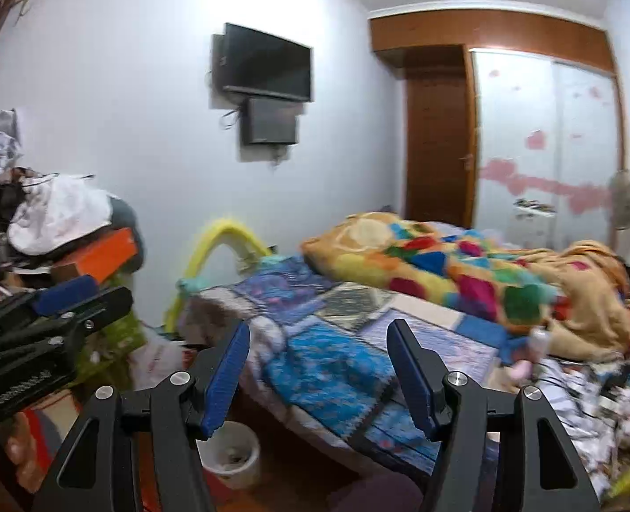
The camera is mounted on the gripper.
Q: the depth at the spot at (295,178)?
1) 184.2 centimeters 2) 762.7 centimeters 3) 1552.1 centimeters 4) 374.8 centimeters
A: 1
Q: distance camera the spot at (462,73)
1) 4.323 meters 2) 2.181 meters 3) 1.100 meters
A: 2
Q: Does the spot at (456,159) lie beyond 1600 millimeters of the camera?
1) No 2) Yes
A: 2
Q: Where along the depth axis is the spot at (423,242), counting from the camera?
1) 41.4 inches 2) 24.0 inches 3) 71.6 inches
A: 1
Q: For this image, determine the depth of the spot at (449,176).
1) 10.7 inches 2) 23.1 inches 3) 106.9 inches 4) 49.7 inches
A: 3
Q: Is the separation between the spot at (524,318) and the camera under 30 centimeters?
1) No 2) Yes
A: 1
